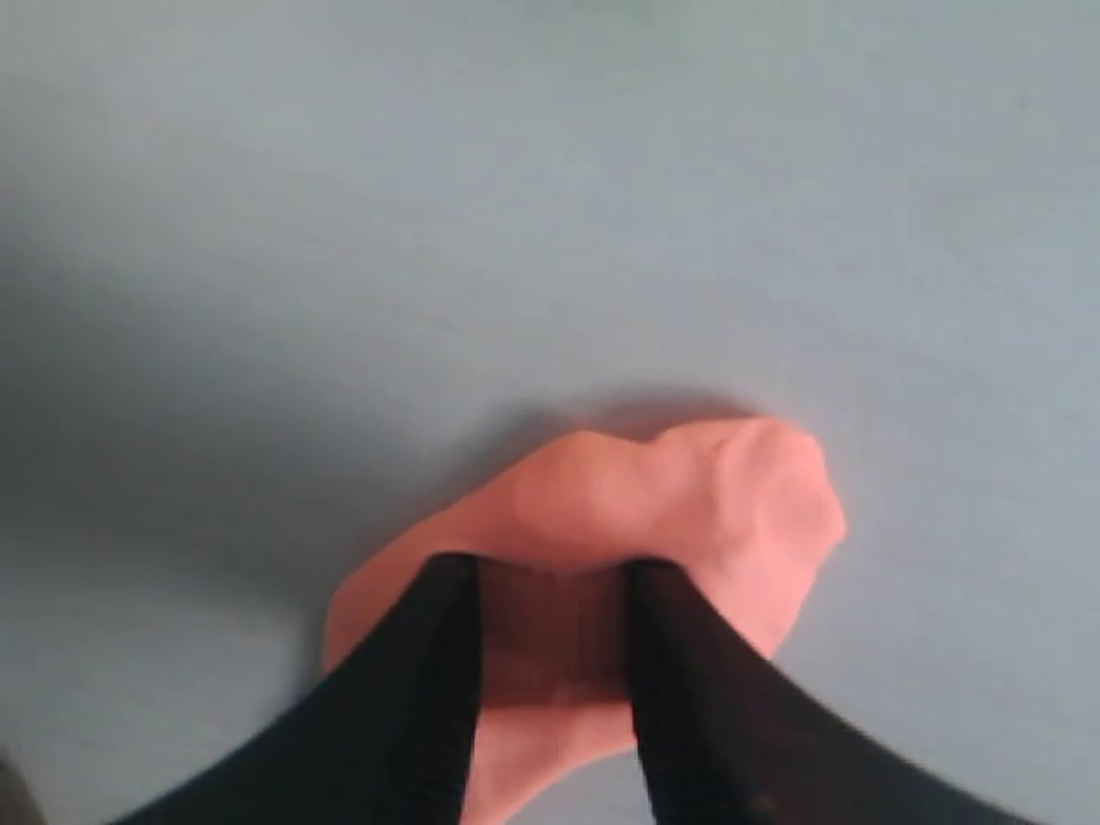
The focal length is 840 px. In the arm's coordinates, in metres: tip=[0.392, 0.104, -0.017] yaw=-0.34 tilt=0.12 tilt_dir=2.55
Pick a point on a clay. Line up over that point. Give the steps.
Clay: pixel (731, 499)
Going straight down, the gripper lands at: (558, 618)
Error right in the image ≈ 0.022 m
Error up in the image ≈ 0.023 m
Image right, in the arm's axes = (cos(yaw), sin(yaw)) = (cos(-0.34), sin(-0.34)) = (0.943, -0.333)
Image up, in the arm's axes = (-sin(yaw), cos(yaw)) = (0.333, 0.943)
Move = error right * image right + error up * image up = 0.022 * (0.943, -0.333) + 0.023 * (0.333, 0.943) = (0.028, 0.014) m
Goal = tip + move = (0.392, 0.104) + (0.028, 0.014) = (0.420, 0.118) m
Length of the move = sqrt(0.028^2 + 0.014^2) = 0.031 m
Lined up before moving (within 0.02 m)? 0.031 >= 0.02, so no
